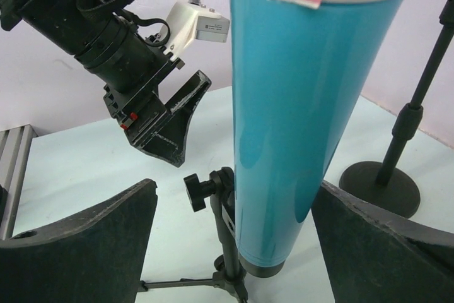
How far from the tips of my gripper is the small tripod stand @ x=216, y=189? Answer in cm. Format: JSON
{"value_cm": 3.4}
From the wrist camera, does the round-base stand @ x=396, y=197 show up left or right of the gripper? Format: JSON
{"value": "right"}
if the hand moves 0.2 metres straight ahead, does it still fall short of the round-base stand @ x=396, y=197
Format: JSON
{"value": false}
